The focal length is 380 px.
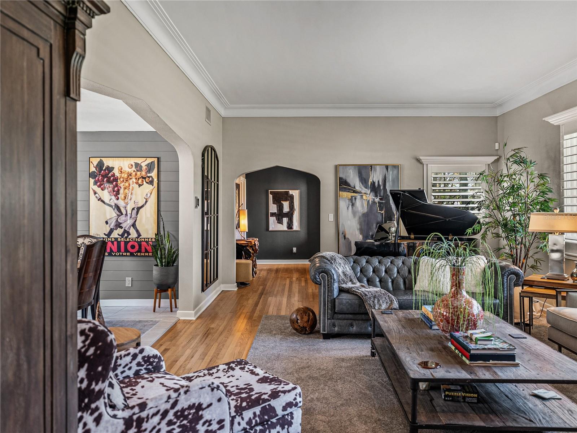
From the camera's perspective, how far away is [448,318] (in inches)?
99.9

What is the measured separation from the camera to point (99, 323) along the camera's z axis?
1.30 m

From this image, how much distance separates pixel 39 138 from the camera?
3.19 feet

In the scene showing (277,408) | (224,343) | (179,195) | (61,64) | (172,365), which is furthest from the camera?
(179,195)

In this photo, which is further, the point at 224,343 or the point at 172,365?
the point at 224,343

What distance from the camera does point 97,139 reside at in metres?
5.44

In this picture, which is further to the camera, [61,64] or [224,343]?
[224,343]

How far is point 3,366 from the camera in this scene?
88cm

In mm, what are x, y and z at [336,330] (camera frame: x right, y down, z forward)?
(486, 1150, 3849)

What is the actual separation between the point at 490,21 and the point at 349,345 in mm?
3257

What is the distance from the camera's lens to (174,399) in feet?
4.79

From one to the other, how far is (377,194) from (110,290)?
4.38 metres

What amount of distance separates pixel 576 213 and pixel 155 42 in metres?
4.47

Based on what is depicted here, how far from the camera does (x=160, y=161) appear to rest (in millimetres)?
5473

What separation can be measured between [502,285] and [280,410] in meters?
2.92

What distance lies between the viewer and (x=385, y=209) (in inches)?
248

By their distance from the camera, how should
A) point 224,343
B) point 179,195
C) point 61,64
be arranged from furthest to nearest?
1. point 179,195
2. point 224,343
3. point 61,64

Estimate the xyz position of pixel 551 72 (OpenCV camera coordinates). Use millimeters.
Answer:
(3281, -1794, 4737)

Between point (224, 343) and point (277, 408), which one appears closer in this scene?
point (277, 408)

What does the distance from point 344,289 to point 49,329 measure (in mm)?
3139

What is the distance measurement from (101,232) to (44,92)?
4.97 m

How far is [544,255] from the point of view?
5.21m

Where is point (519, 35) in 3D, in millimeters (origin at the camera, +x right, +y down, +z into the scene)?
(2259, -1772, 3720)
